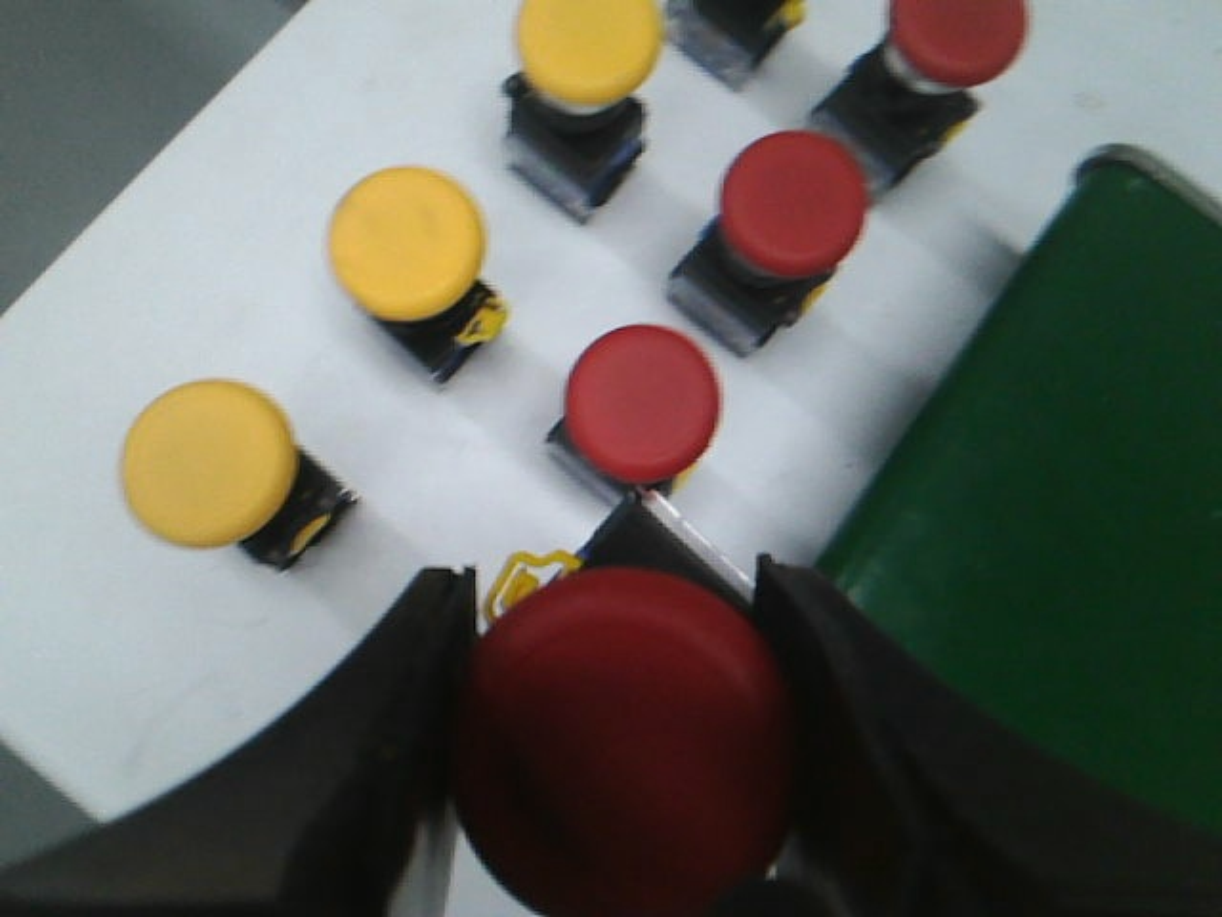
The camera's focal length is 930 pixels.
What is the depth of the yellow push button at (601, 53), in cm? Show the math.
True size ≈ 3.5 cm
Endpoints: (520, 53), (657, 53)
Size in pixels = 657 − 520 = 137 px
Depth = focal length × true size / size in pixels = 930 × 3.5 / 137 = 23.8 cm
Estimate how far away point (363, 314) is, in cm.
29.7
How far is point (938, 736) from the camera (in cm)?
8.0
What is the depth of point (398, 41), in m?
0.317
